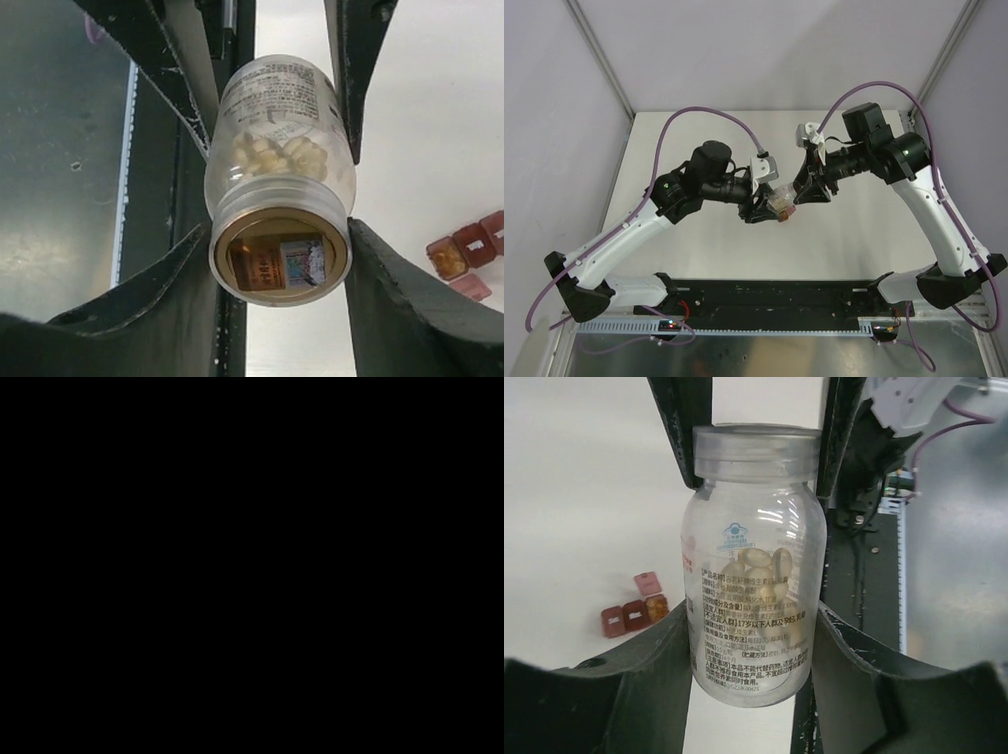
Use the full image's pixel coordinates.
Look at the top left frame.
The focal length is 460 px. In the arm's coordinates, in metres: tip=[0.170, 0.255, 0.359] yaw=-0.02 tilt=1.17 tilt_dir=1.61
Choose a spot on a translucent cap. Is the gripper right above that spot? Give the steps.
Translucent cap: at (280, 253)
Going straight down, the gripper lands at: (281, 230)
Offset right in the image: about 0.002 m
Offset up in the image: about -0.009 m
Image right, in the arm's axes = (cos(yaw), sin(yaw)) = (cos(-0.02), sin(-0.02)) = (1.000, -0.020)
Image up, in the arm's axes = (-sin(yaw), cos(yaw)) = (0.020, 1.000)
Move = offset right * image right + offset up * image up = 0.002 * (1.000, -0.020) + (-0.009) * (0.020, 1.000) = (0.002, -0.009) m
Goal = tip + move = (0.170, 0.255) + (0.002, -0.009) = (0.172, 0.246) m
Distance to move = sqrt(0.002^2 + (-0.009)^2) = 0.009 m
Lined up (within 0.02 m)? 0.009 < 0.02, so yes
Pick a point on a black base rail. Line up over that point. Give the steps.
Black base rail: at (169, 188)
Going straight down, the gripper lands at: (281, 230)
Offset right in the image: about -0.181 m
Offset up in the image: about 0.107 m
Image right, in the arm's axes = (cos(yaw), sin(yaw)) = (cos(-0.02), sin(-0.02)) = (1.000, -0.020)
Image up, in the arm's axes = (-sin(yaw), cos(yaw)) = (0.020, 1.000)
Move = offset right * image right + offset up * image up = -0.181 * (1.000, -0.020) + 0.107 * (0.020, 1.000) = (-0.179, 0.111) m
Goal = tip + move = (0.170, 0.255) + (-0.179, 0.111) = (-0.009, 0.366) m
Distance to move = sqrt((-0.179)^2 + 0.111^2) = 0.211 m
Lined up before moving (within 0.02 m)? 0.211 >= 0.02, so no
